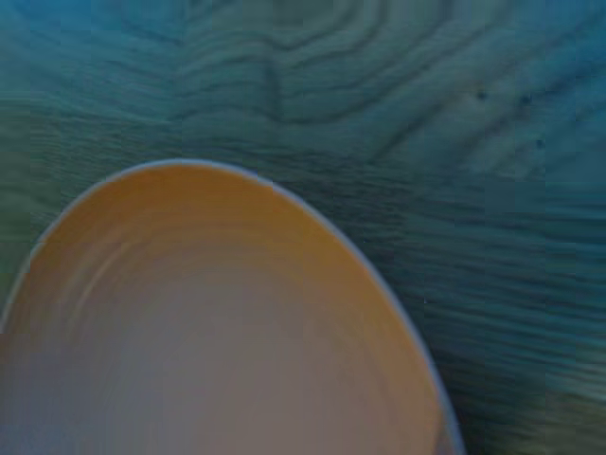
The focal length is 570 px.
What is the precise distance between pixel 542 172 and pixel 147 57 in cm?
14.0

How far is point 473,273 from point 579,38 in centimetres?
6.2

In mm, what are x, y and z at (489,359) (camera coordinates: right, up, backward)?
(45, -33, -144)

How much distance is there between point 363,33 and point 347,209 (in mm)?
50

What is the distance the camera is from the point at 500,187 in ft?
0.475

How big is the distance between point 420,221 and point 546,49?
0.171ft

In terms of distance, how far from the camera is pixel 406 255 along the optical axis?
0.512 feet

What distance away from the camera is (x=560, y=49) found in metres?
0.139

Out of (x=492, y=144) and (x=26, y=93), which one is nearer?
(x=492, y=144)

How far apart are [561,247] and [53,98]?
0.636ft

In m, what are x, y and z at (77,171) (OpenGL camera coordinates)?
(-0.090, 0.023, -0.220)

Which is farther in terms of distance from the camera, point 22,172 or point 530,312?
point 22,172

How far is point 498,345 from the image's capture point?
14.4 centimetres

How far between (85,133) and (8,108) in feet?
0.160

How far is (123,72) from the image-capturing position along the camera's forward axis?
0.210 meters

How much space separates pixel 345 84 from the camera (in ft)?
0.544

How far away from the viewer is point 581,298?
0.444ft

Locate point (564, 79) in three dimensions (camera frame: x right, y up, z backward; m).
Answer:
(0.061, 0.037, -0.138)

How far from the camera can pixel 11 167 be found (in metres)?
0.238

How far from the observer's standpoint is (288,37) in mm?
175
